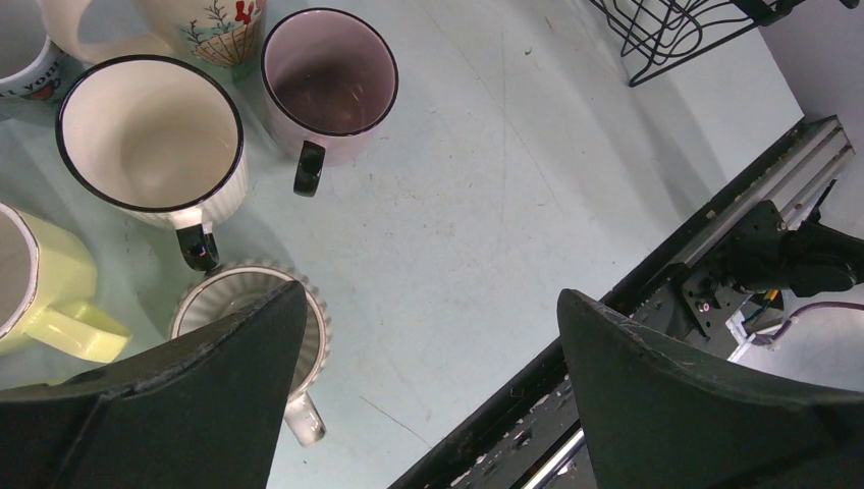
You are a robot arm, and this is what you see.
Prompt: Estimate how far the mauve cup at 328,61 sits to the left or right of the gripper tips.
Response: left: 7.9 centimeters

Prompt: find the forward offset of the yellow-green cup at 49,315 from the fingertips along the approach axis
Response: 2.6 centimeters

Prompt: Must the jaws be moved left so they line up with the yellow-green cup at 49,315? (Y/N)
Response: Y

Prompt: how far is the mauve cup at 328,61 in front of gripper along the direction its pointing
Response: 24.3 centimeters

